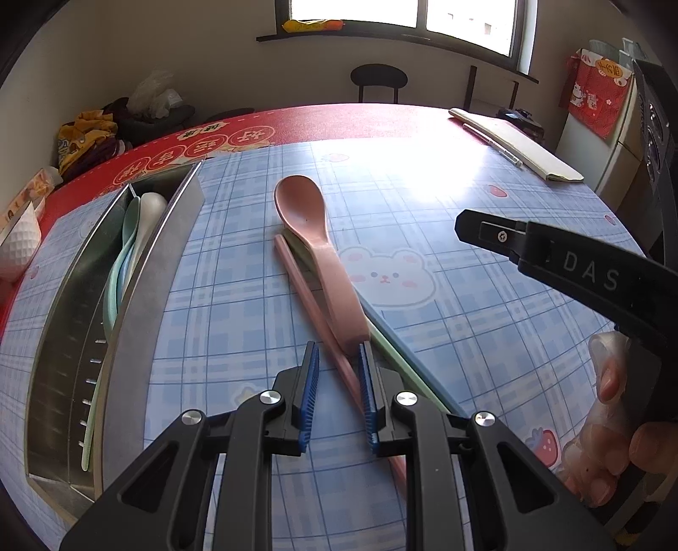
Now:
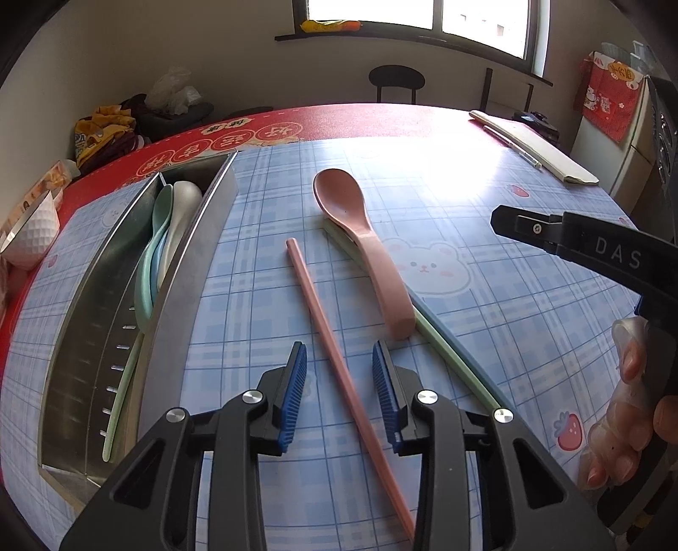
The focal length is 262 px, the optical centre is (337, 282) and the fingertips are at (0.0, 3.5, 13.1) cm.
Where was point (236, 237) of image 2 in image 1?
[199, 249]
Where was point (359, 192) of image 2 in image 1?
[321, 199]
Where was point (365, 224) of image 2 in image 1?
[322, 234]
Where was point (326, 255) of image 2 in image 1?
[284, 267]
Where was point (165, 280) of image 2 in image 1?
[125, 296]
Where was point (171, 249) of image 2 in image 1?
[134, 264]
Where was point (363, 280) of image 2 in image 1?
[318, 294]
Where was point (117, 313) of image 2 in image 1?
[90, 327]
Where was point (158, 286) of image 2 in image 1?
[121, 302]
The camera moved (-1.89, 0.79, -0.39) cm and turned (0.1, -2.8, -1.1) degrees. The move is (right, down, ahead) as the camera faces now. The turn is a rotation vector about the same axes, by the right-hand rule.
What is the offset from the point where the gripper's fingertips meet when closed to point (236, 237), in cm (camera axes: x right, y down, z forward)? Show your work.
Match in image 1: (199, 249)
Lens distortion: too large to triangulate
Estimated depth ~ 19.0 cm
Right of the camera ~ -7.8 cm
Down from the camera ~ -3.5 cm
From the fingertips = (right, down, depth) - fingertips = (-7.8, -3.5, 19.0) - (0.0, 3.5, 13.1) = (-7.8, -7.0, 5.9) cm
Between the fingers? no
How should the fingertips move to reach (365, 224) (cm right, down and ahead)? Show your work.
Match in image 1: (322, 234)
Lens distortion: small
Without the rotation = (322, 234) rotated by (-0.1, 2.8, 1.1) degrees = (336, 234)
Shift in x = 336 - 365 = -29 px
Pixels from centre = 336 - 337 = -1 px
Depth = (focal length * move right - pixels from centre * move ahead) / shift = (262 * (-1.89) - (-1) * (-0.39)) / (-29) = (-495.18 - 0.39) / (-29) = -495.57 / (-29) = 17.1 cm
Right of the camera = (x - centre x) * depth / focal length = (365 - 337) * 17.1 / 262 = 1.8 cm
Down from the camera = (y - centre y) * depth / focal length = (224 - 282) * 17.1 / 262 = -3.8 cm
From the fingertips = (right, down, depth) - fingertips = (1.8, -3.8, 17.1) - (0.0, 3.5, 13.1) = (1.8, -7.3, 4.0) cm
Between the fingers? no
